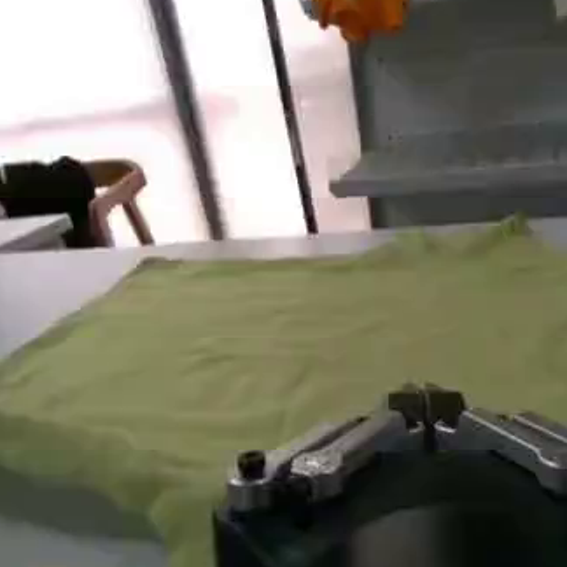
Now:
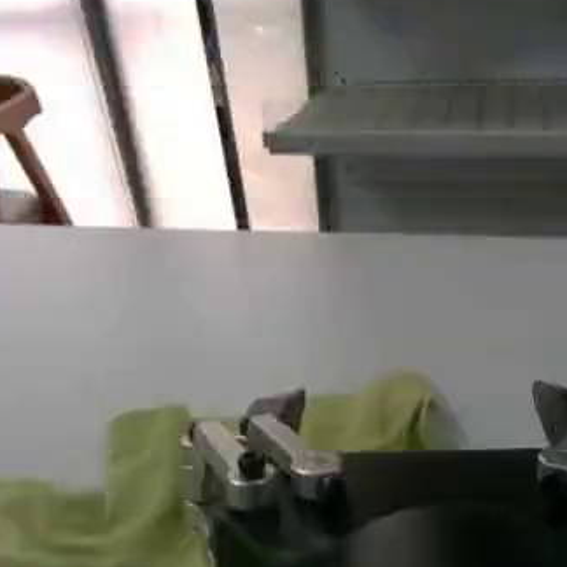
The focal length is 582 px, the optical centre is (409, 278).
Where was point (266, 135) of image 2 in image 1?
[332, 185]
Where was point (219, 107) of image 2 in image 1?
[298, 167]
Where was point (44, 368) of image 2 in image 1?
[236, 300]
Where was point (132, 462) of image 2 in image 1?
[297, 326]
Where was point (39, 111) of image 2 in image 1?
[145, 183]
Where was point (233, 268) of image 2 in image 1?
[331, 251]
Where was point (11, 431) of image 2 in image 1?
[230, 323]
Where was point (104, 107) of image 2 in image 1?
[192, 178]
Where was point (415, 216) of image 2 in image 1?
hidden
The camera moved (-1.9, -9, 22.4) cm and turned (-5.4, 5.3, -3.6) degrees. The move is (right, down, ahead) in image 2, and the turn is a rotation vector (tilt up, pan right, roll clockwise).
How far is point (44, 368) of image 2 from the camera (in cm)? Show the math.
Same point in image 1: (236, 300)
Lens distortion: small
Without the rotation = (236, 300) rotated by (5.4, -5.3, 3.6) degrees = (176, 232)
Disparity in y = 232 - 368 = -136 px
Pixels from centre = 232 - 278 = -46 px
Depth = (focal length * move down - pixels from centre * move ahead) / disparity = (582 * (-9) - (-46) * 22.4) / (-136) = (-5238 - (-1030.4)) / (-136) = -4207.6 / (-136) = 30.9 cm
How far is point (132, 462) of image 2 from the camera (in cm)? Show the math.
Same point in image 1: (297, 326)
Lens distortion: small
Without the rotation = (297, 326) rotated by (5.4, -5.3, 3.6) degrees = (239, 263)
Disparity in y = 263 - 462 = -199 px
Pixels from centre = 263 - 278 = -15 px
Depth = (focal length * move down - pixels from centre * move ahead) / disparity = (582 * (-9) - (-15) * 22.4) / (-199) = (-5238 - (-336)) / (-199) = -4902 / (-199) = 24.6 cm
